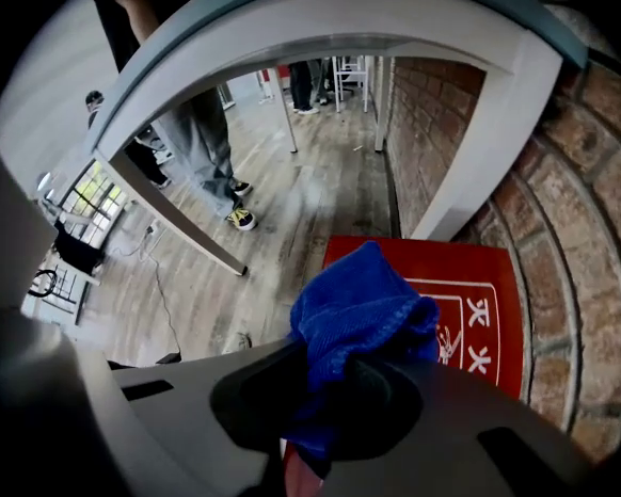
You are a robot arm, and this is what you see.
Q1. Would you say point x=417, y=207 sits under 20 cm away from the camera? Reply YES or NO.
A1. NO

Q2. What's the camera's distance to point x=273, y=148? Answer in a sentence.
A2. The depth is 139.6 cm.

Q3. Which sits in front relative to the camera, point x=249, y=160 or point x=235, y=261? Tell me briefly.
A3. Point x=235, y=261, by the look of it.

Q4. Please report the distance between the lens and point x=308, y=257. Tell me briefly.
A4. About 76.4 cm from the camera.

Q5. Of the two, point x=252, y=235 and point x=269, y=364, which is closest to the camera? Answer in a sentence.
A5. The nearer one is point x=269, y=364.

